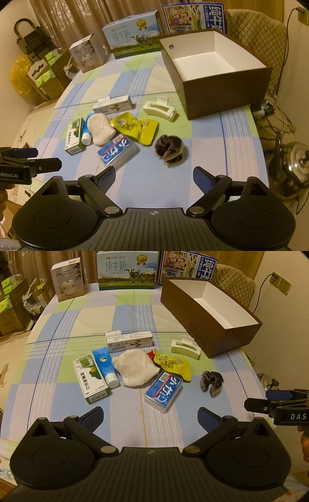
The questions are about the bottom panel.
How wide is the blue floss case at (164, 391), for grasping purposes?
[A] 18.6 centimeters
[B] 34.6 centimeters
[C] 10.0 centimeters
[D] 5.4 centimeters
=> [D] 5.4 centimeters
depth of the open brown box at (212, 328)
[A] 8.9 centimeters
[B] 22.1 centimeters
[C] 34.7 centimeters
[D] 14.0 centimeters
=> [C] 34.7 centimeters
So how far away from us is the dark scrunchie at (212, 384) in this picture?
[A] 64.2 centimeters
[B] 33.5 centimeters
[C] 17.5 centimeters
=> [B] 33.5 centimeters
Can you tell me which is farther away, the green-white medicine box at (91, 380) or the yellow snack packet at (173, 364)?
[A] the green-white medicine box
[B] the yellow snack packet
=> [B] the yellow snack packet
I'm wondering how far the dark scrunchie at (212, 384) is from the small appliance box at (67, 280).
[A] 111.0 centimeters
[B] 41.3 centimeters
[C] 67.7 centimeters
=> [C] 67.7 centimeters
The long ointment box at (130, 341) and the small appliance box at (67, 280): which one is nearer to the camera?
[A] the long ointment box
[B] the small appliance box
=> [A] the long ointment box
